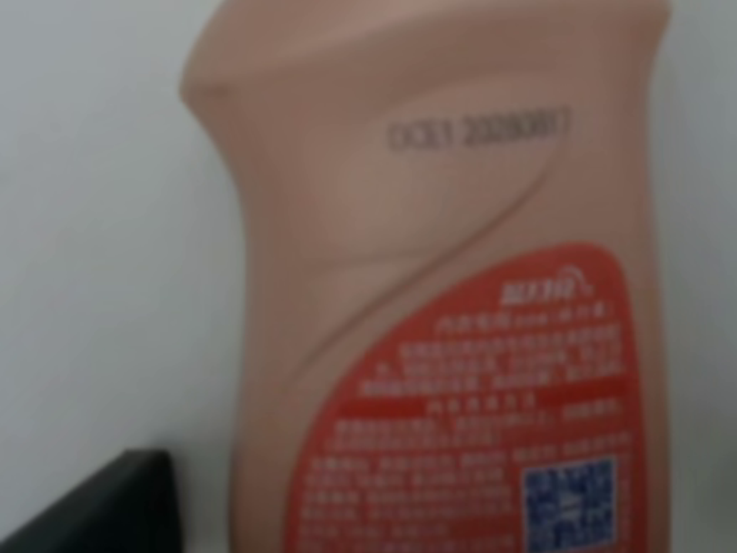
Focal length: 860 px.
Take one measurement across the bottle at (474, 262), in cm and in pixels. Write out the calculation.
True size ~ 4.9 cm
Edges: (248, 262), (655, 262)
Size in pixels = 655 - 248 = 407 px
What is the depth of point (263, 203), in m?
0.097
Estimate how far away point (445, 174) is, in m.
0.091
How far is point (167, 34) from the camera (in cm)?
11.0
